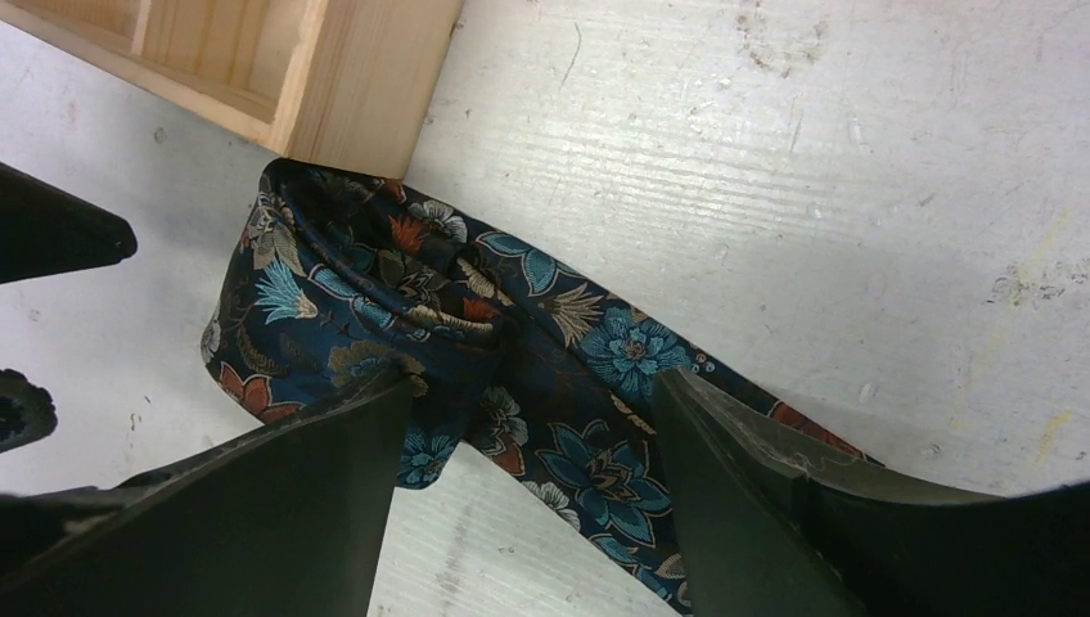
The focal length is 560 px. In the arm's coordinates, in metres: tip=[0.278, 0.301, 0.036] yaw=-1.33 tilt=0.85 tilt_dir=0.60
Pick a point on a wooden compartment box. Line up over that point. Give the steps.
Wooden compartment box: pixel (307, 73)
Spot straight below the gripper: (560, 360)
Error right in the picture ≈ -0.050 m
Error up in the picture ≈ 0.077 m
Picture right, in the arm's axes = (cos(yaw), sin(yaw)) = (cos(-1.33), sin(-1.33)) = (0.238, -0.971)
Picture up, in the arm's axes = (-sin(yaw), cos(yaw)) = (0.971, 0.238)
Move = error right · picture right + error up · picture up = -0.050 · (0.238, -0.971) + 0.077 · (0.971, 0.238) = (0.063, 0.067) m
Goal = tip + move = (0.278, 0.301) + (0.063, 0.067) = (0.341, 0.368) m
Length of the move = √(0.063² + 0.067²) = 0.092 m
Lined up already (within 0.02 m)? 0.092 ≥ 0.02, so no
